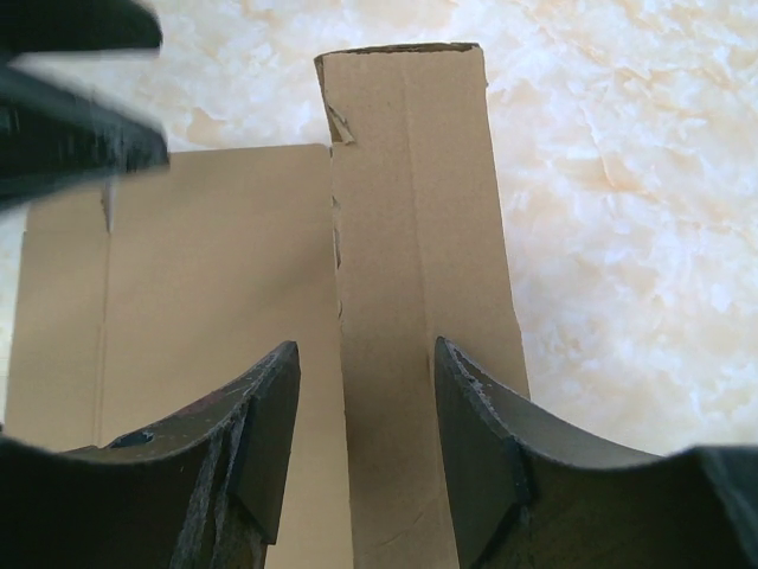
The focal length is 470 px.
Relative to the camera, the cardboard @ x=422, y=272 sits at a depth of 0.160 meters.
